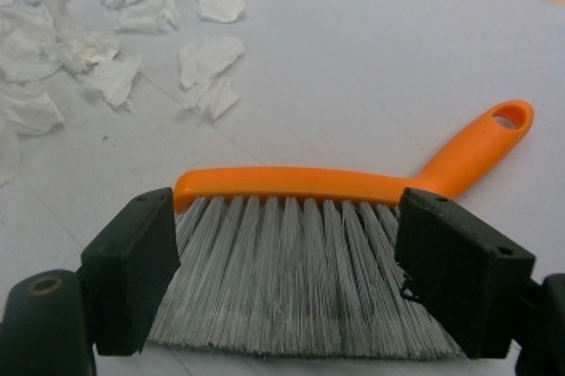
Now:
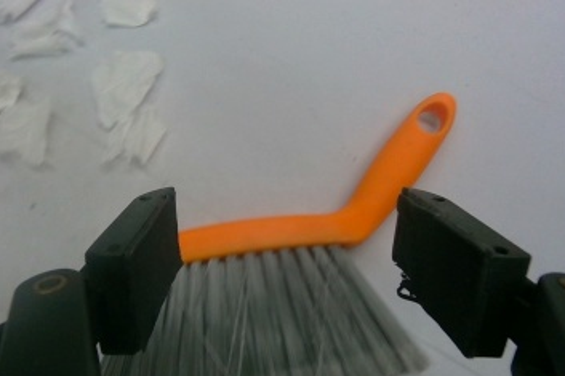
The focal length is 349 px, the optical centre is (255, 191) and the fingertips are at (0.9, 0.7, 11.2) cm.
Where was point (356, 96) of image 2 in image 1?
[427, 96]
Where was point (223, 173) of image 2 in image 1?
[287, 139]
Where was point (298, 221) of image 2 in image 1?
[348, 177]
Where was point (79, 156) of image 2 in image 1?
[156, 105]
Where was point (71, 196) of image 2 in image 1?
[141, 135]
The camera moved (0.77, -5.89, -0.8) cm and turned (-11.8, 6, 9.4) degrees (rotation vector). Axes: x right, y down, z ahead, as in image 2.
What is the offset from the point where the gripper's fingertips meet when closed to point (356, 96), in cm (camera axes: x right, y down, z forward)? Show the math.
Match in image 1: (427, 96)
Lens distortion: small
Corrected for the turn = (427, 96) rotated by (11.8, -6, -9.4) degrees = (372, -7)
Disparity in y = -7 - 96 = -103 px
Pixels from centre = -7 - 191 = -198 px
Depth = (focal length * move down - pixels from centre * move ahead) / disparity = (349 * (-5.89) - (-198) * (-0.8)) / (-103) = (-2055.61 - 158.4) / (-103) = -2214.01 / (-103) = 21.5 cm
Right of the camera = (x - centre x) * depth / focal length = (356 - 255) * 21.5 / 349 = 6.2 cm
Down from the camera = (y - centre y) * depth / focal length = (96 - 191) * 21.5 / 349 = -5.9 cm
Offset = (right, down, depth) - fingertips = (6.2, -5.9, 21.5) - (0.9, 0.7, 11.2) = (5.3, -6.6, 10.3) cm
Would closing now pinch that exact spot? no
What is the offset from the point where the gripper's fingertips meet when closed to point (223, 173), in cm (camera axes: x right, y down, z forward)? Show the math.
Match in image 1: (287, 139)
Lens distortion: small
Corrected for the turn = (287, 139) rotated by (11.8, -6, -9.4) degrees = (236, 61)
Disparity in y = 61 - 173 = -112 px
Pixels from centre = 61 - 191 = -130 px
Depth = (focal length * move down - pixels from centre * move ahead) / disparity = (349 * (-5.89) - (-130) * (-0.8)) / (-112) = (-2055.61 - 104) / (-112) = -2159.61 / (-112) = 19.3 cm
Right of the camera = (x - centre x) * depth / focal length = (223 - 255) * 19.3 / 349 = -1.8 cm
Down from the camera = (y - centre y) * depth / focal length = (173 - 191) * 19.3 / 349 = -1.0 cm
Offset = (right, down, depth) - fingertips = (-1.8, -1.0, 19.3) - (0.9, 0.7, 11.2) = (-2.7, -1.7, 8.1) cm
Would closing now pinch that exact spot? no
